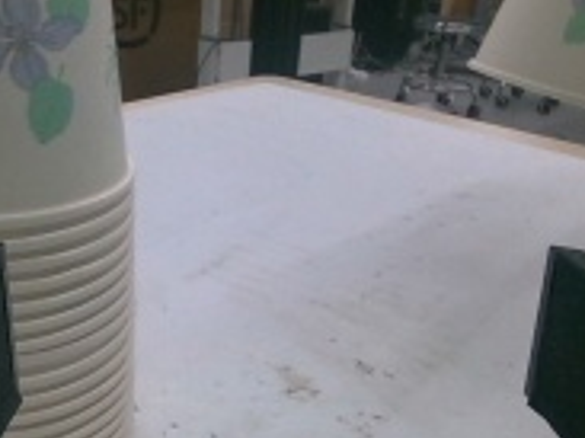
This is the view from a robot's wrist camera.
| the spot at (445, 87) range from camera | 364.8 cm |
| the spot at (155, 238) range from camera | 36.4 cm |
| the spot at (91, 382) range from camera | 17.9 cm |
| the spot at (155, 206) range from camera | 40.4 cm |
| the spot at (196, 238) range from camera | 36.9 cm |
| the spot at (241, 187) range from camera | 44.7 cm |
